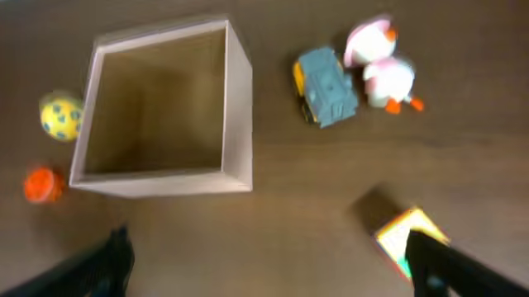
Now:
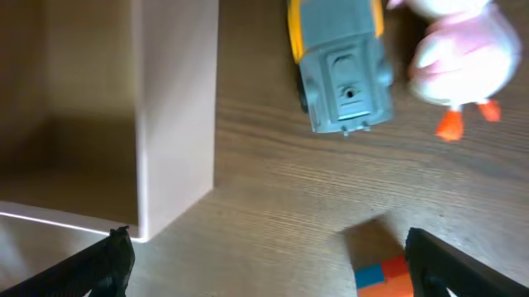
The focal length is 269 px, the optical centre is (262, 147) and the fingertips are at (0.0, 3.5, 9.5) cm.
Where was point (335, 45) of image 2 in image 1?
[319, 69]
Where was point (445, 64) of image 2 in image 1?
[377, 76]
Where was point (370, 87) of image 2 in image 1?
[341, 85]
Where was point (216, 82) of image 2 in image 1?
[252, 116]
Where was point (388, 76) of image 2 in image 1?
[350, 81]
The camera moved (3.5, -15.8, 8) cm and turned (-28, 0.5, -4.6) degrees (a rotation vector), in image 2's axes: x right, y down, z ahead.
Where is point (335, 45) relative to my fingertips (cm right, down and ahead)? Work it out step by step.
Match in image 1: (319, 69)
Lens distortion: small
Corrected for the turn = (319, 69) rotated by (28, -0.5, 4.6) degrees = (350, -106)
Shift in y = -106 - 45 = -151 px
Pixels from centre = -106 - 147 = -253 px
Depth = (focal length · move down - pixels from centre · move ahead) / shift = (269 · (-15.8) - (-253) · 8) / (-151) = (-4250.2 - (-2024)) / (-151) = -2226.2 / (-151) = 14.7 cm
Right of the camera = (x - centre x) · depth / focal length = (335 - 262) · 14.7 / 269 = 4.0 cm
Down from the camera = (y - centre y) · depth / focal length = (45 - 147) · 14.7 / 269 = -5.6 cm
Offset = (right, down, depth) - fingertips = (4.0, -5.6, 14.7) - (0.0, 3.5, 9.5) = (4.0, -9.1, 5.2) cm
Between the fingers? no
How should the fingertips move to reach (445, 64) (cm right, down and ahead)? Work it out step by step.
Match in image 1: (377, 76)
Lens distortion: small
Corrected for the turn = (377, 76) rotated by (28, -0.5, 4.6) degrees = (422, -87)
Shift in y = -87 - 64 = -151 px
Pixels from centre = -87 - 147 = -234 px
Depth = (focal length · move down - pixels from centre · move ahead) / shift = (269 · (-15.8) - (-234) · 8) / (-151) = (-4250.2 - (-1872)) / (-151) = -2378.2 / (-151) = 15.7 cm
Right of the camera ≈ 10.8 cm
Down from the camera ≈ -4.9 cm
Offset = (right, down, depth) - fingertips = (10.8, -4.9, 15.7) - (0.0, 3.5, 9.5) = (10.8, -8.4, 6.2) cm
Between the fingers? no
